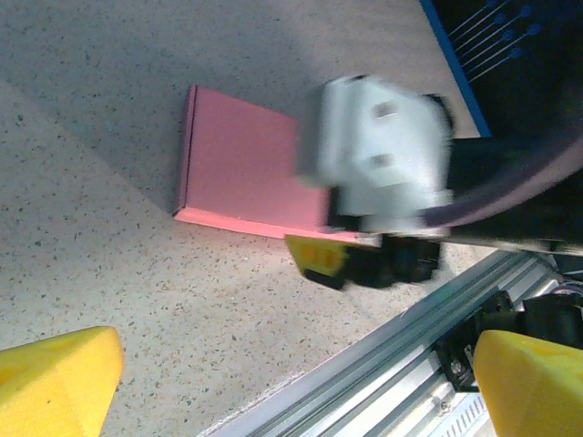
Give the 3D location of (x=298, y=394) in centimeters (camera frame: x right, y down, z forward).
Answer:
(0.7, 17.1, 34.1)

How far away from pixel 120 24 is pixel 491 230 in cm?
38.2

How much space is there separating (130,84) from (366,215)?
302mm

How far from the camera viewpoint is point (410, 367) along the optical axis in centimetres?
42.5

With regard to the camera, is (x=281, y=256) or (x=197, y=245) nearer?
(x=197, y=245)

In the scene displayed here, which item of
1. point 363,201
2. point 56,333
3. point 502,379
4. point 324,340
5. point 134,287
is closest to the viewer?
point 502,379

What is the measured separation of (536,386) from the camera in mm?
70

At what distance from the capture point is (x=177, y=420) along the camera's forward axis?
28.1 centimetres

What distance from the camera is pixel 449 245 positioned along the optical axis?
20.86 inches

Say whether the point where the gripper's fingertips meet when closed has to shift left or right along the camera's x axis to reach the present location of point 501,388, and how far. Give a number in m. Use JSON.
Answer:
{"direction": "right", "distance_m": 0.048}

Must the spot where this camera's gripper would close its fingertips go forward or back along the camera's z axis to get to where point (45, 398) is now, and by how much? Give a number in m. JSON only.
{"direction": "back", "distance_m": 0.026}

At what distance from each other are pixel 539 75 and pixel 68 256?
0.783 m

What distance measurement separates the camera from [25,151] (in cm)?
27.9

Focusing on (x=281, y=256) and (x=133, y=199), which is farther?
(x=281, y=256)

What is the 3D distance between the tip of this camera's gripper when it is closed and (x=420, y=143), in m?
0.099

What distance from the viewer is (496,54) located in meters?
0.686

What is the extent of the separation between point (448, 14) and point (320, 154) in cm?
79.8

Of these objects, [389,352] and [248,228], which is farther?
[389,352]

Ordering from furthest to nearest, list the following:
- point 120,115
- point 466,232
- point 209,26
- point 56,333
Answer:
1. point 209,26
2. point 120,115
3. point 56,333
4. point 466,232

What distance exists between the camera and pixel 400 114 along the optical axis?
13.8 centimetres

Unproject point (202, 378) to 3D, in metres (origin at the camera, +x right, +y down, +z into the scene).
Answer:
(-0.076, 0.136, 0.300)

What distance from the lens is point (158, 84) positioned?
356 millimetres

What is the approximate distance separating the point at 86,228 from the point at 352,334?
285 mm

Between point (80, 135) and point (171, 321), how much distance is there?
0.179 m

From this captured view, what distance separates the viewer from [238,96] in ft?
1.327

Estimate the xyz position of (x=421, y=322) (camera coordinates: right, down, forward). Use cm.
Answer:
(16.9, 13.6, 45.9)

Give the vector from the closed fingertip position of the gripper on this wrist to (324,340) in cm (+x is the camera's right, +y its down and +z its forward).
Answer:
(3.4, 9.5, 27.9)
